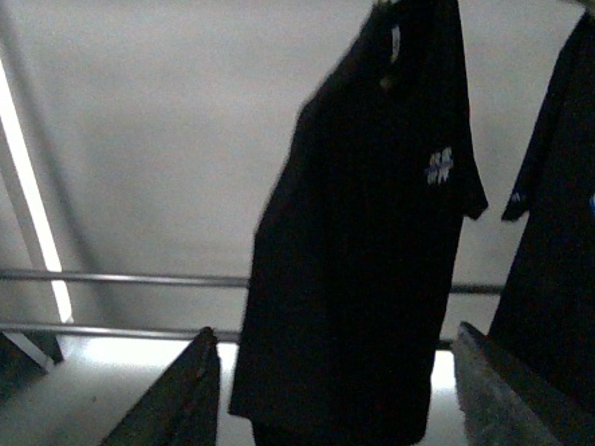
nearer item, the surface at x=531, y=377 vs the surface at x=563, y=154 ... the surface at x=531, y=377
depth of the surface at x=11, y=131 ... 1.289 m
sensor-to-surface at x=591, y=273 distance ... 0.719 m
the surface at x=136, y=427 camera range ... 0.069 m
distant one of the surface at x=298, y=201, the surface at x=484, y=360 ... the surface at x=298, y=201
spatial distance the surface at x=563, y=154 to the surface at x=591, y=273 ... 0.163 m
